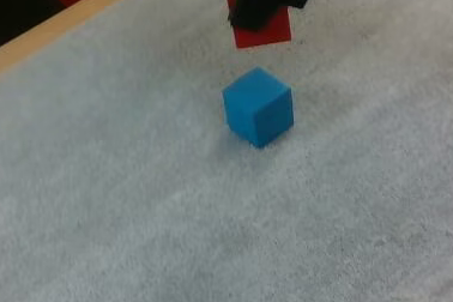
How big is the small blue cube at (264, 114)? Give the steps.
Actual size ≈ 5.3 cm
Endpoints: (238, 79), (279, 134)
Apparent size = √((279 − 238)² + (134 − 79)²) = 69 px
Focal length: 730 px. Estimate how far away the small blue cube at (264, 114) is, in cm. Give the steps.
Depth = focal length × actual size / apparent size = 730 × 5.3 / 69 = 56.1 cm
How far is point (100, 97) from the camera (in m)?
0.639
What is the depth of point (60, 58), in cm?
68.0
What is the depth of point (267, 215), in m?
0.531
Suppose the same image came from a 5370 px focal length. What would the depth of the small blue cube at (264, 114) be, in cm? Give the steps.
Depth = focal length × actual size / apparent size = 5370 × 5.3 / 69 = 412.5 cm
